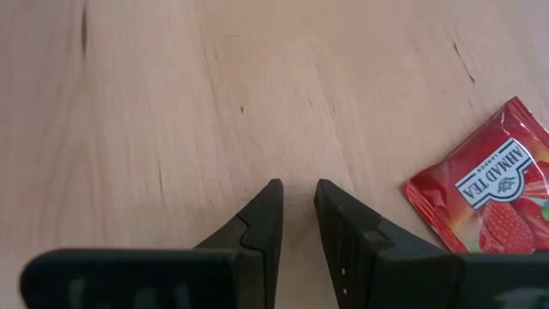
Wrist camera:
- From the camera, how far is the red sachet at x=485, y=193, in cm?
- 10.4 centimetres
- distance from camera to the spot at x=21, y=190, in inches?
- 3.9 inches
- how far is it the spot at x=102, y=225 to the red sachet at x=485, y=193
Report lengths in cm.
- 14.0 centimetres
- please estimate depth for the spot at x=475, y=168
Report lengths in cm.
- 10.5 centimetres
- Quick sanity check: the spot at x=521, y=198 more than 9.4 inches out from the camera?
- no
